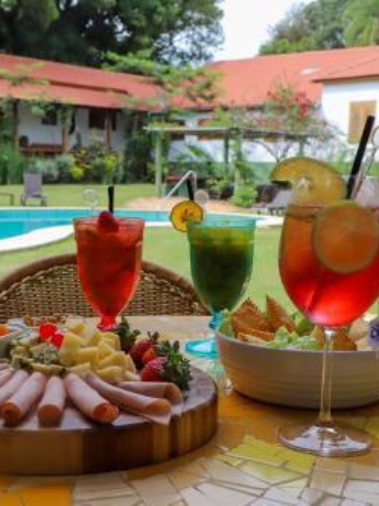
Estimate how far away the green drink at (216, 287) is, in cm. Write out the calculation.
Edges: (221, 217), (214, 358)
Physical size ≈ 27.6 cm
Apparent size = √((221 - 214)² + (358 - 217)²) = 141 px
Focal length ≈ 750 px
Depth = focal length · physical size / apparent size = 750 · 27.6 / 141 = 146.8 cm
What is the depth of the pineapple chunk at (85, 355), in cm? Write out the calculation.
Edges: (76, 357), (98, 352)
Physical size ≈ 3.1 cm
Apparent size = √((98 - 76)² + (357 - 352)²) = 23 px
Depth = focal length · physical size / apparent size = 750 · 3.1 / 23 = 101.1 cm
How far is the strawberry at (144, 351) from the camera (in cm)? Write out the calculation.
Edges: (132, 359), (159, 336)
Physical size ≈ 5.4 cm
Apparent size = √((159 - 132)² + (359 - 336)²) = 35 px
Depth = focal length · physical size / apparent size = 750 · 5.4 / 35 = 115.7 cm
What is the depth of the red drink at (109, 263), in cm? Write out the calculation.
Edges: (102, 211), (112, 327)
Physical size ≈ 20.8 cm
Apparent size = √((112 - 102)² + (327 - 211)²) = 116 px
Depth = focal length · physical size / apparent size = 750 · 20.8 / 116 = 134.5 cm
